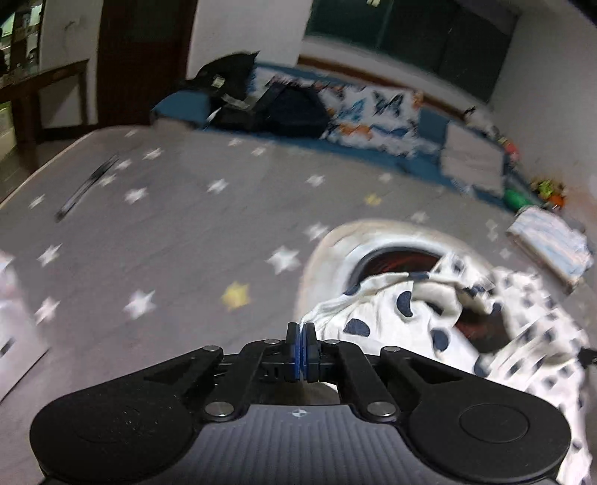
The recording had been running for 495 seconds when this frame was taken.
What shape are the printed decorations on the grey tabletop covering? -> Stars
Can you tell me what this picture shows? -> A black gripper faces a grey-covered table holding a white patterned cloth, with a blue sofa piled with dark bags and cushions behind it.
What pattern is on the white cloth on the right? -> Dark polka dots
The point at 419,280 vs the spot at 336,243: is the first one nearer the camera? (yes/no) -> yes
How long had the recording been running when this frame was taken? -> 495 seconds
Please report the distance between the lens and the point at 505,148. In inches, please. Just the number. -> 69
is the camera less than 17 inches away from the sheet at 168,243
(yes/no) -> yes
